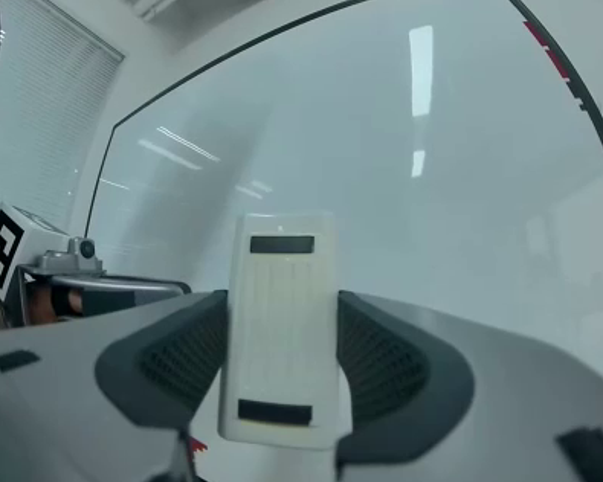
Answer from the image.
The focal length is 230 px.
> Is the spot at (x=110, y=102) located more distant from the camera compared to the eraser at (x=280, y=324)?
yes
> Need the farther of the spot at (x=90, y=220) and the spot at (x=209, y=206) from the camera.
the spot at (x=90, y=220)
> Under 390 mm from the camera, the spot at (x=80, y=95)?
no
> Find the real distance, not the image one, between the spot at (x=209, y=206) and the spot at (x=90, y=220).
601 mm
> How far from the spot at (x=136, y=29) is the eraser at (x=280, y=324)?
1847 mm
> which one is more distant the spot at (x=359, y=263) or the spot at (x=136, y=29)
the spot at (x=136, y=29)
